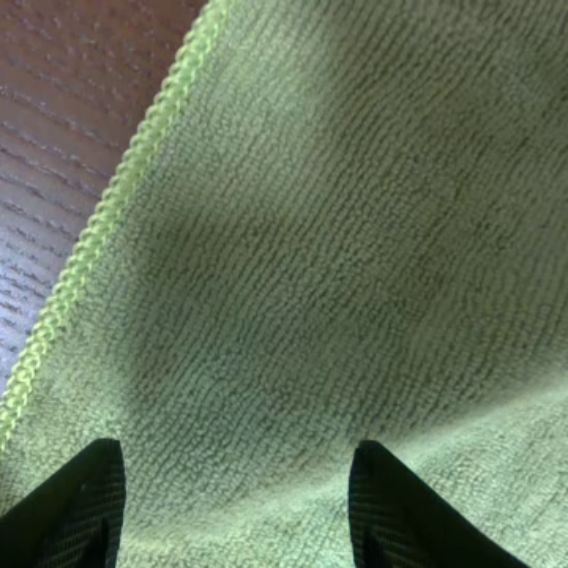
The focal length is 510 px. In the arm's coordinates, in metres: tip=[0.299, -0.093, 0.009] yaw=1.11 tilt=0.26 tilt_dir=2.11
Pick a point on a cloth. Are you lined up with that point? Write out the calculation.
Cloth: pixel (403, 257)
Spot straight below the gripper: (214, 411)
Gap right in the image ~ 0.042 m
Gap up in the image ~ 0.035 m
Image right, in the arm's axes = (cos(yaw), sin(yaw)) = (cos(1.11), sin(1.11)) = (0.445, 0.896)
Image up, in the arm's axes = (-sin(yaw), cos(yaw)) = (-0.896, 0.445)
Move = gap right * image right + gap up * image up = 0.042 * (0.445, 0.896) + 0.035 * (-0.896, 0.445) = (-0.013, 0.053) m
Goal = tip + move = (0.299, -0.093) + (-0.013, 0.053) = (0.286, -0.040) m
Distance to move = sqrt((-0.013)**2 + 0.053**2) = 0.055 m
Lined up (within 0.02 m)? 0.055 >= 0.02, so no
